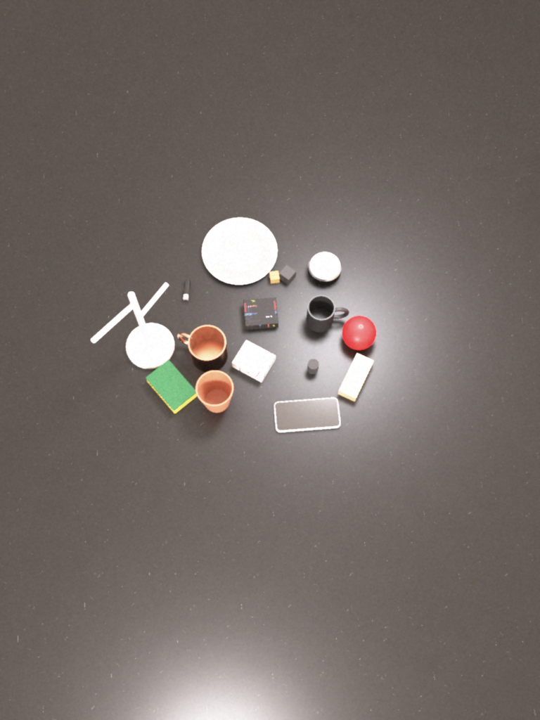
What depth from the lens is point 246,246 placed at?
207.4 centimetres

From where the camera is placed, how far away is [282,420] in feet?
6.246

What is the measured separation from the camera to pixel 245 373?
1949 mm

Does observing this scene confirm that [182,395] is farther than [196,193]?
No

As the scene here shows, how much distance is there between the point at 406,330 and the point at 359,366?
166mm

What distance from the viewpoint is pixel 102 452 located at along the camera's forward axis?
6.179 ft

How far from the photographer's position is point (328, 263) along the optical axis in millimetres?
2022

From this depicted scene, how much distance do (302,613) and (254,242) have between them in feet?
3.056

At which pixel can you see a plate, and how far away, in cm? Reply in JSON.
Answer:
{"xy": [239, 251], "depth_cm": 206.8}

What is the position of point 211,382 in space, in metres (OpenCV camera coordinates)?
(-0.138, 0.053, 1.898)

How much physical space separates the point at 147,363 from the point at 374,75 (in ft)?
3.503

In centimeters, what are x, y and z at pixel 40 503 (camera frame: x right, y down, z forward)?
(-53.1, 33.2, 184.0)

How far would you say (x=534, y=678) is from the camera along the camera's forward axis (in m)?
1.710

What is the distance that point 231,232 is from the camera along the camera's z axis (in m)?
2.085

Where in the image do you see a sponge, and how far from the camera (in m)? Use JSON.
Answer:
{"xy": [171, 386], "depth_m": 1.912}

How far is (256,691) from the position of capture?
170.0 centimetres

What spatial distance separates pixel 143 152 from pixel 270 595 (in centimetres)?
121.5

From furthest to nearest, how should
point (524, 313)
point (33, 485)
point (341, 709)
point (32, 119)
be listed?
point (32, 119) > point (524, 313) > point (33, 485) > point (341, 709)

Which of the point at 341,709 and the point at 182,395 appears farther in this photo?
the point at 182,395
